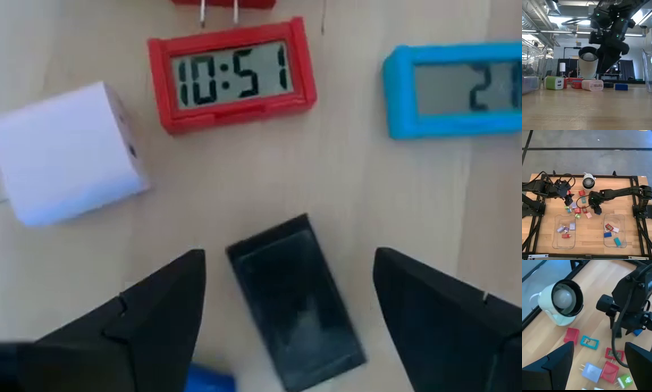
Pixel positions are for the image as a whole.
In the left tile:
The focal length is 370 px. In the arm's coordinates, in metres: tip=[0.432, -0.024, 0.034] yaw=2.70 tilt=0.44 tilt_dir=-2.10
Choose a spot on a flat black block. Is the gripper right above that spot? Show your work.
Flat black block: pixel (296, 301)
Where the gripper would land: (283, 257)
Error right in the picture ≈ 0.005 m
Error up in the picture ≈ -0.016 m
Picture right, in the arm's axes = (cos(yaw), sin(yaw)) = (cos(2.70), sin(2.70)) = (-0.904, 0.427)
Picture up, in the arm's axes = (-sin(yaw), cos(yaw)) = (-0.427, -0.904)
Move = error right × picture right + error up × picture up = 0.005 × (-0.904, 0.427) + (-0.016) × (-0.427, -0.904) = (0.002, 0.017) m
Target = tip + move = (0.432, -0.024) + (0.002, 0.017) = (0.434, -0.007) m
Length of the move = √(0.002² + 0.017²) = 0.017 m
Lined up (within 0.02 m)? 0.017 < 0.02, so yes
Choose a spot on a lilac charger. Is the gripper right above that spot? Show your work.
Lilac charger: pixel (67, 154)
Where the gripper would land: (283, 257)
Error right in the picture ≈ -0.077 m
Error up in the picture ≈ 0.037 m
Picture right, in the arm's axes = (cos(yaw), sin(yaw)) = (cos(2.70), sin(2.70)) = (-0.904, 0.427)
Picture up, in the arm's axes = (-sin(yaw), cos(yaw)) = (-0.427, -0.904)
Move = error right × picture right + error up × picture up = -0.077 × (-0.904, 0.427) + 0.037 × (-0.427, -0.904) = (0.054, -0.066) m
Target = tip + move = (0.432, -0.024) + (0.054, -0.066) = (0.486, -0.090) m
Length of the move = √(0.054² + (-0.066)²) = 0.085 m
Lined up (within 0.02 m)? 0.085 ≥ 0.02, so no
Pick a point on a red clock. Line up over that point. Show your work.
Red clock: pixel (231, 74)
Where the gripper would land: (283, 257)
Error right in the picture ≈ -0.020 m
Error up in the picture ≈ 0.073 m
Picture right, in the arm's axes = (cos(yaw), sin(yaw)) = (cos(2.70), sin(2.70)) = (-0.904, 0.427)
Picture up, in the arm's axes = (-sin(yaw), cos(yaw)) = (-0.427, -0.904)
Move = error right × picture right + error up × picture up = -0.020 × (-0.904, 0.427) + 0.073 × (-0.427, -0.904) = (-0.013, -0.075) m
Target = tip + move = (0.432, -0.024) + (-0.013, -0.075) = (0.419, -0.099) m
Length of the move = √((-0.013)² + (-0.075)²) = 0.076 m
Lined up already (within 0.02 m)? 0.076 ≥ 0.02, so no
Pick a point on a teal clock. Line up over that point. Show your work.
Teal clock: pixel (468, 92)
Where the gripper would land: (283, 257)
Error right in the picture ≈ 0.078 m
Error up in the picture ≈ 0.068 m
Picture right, in the arm's axes = (cos(yaw), sin(yaw)) = (cos(2.70), sin(2.70)) = (-0.904, 0.427)
Picture up, in the arm's axes = (-sin(yaw), cos(yaw)) = (-0.427, -0.904)
Move = error right × picture right + error up × picture up = 0.078 × (-0.904, 0.427) + 0.068 × (-0.427, -0.904) = (-0.100, -0.028) m
Target = tip + move = (0.432, -0.024) + (-0.100, -0.028) = (0.332, -0.052) m
Length of the move = √((-0.100)² + (-0.028)²) = 0.104 m
Lined up already (within 0.02 m)? 0.104 ≥ 0.02, so no
